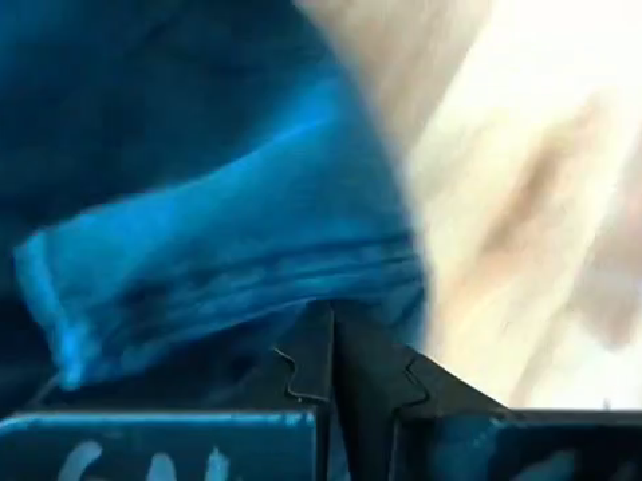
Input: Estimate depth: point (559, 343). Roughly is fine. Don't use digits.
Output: one hundred sixty-seven millimetres
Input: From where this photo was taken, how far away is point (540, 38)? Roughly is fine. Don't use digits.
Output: one hundred fifty-nine millimetres
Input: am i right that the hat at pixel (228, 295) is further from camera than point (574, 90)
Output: no
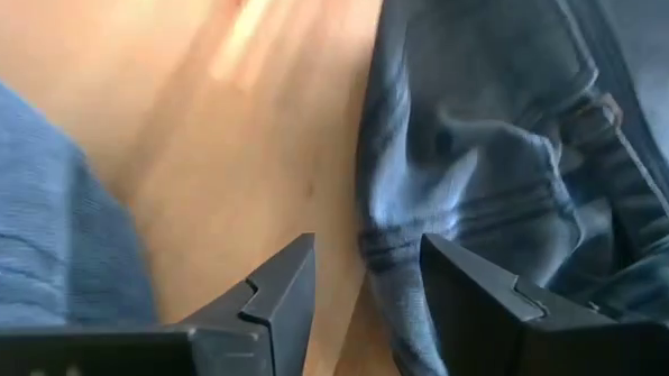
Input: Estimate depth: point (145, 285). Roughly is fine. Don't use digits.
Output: one hundred twenty-one millimetres
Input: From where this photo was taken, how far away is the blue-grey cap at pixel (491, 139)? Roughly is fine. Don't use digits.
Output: one hundred forty-four millimetres
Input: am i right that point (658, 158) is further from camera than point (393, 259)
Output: yes
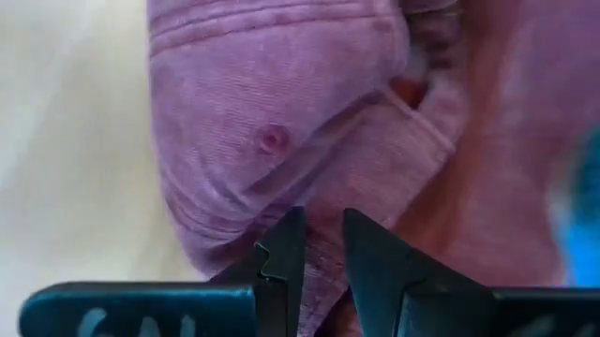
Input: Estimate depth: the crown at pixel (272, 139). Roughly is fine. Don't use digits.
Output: ninety-one millimetres
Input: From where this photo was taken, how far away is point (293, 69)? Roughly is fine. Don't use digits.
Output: eighty-nine millimetres
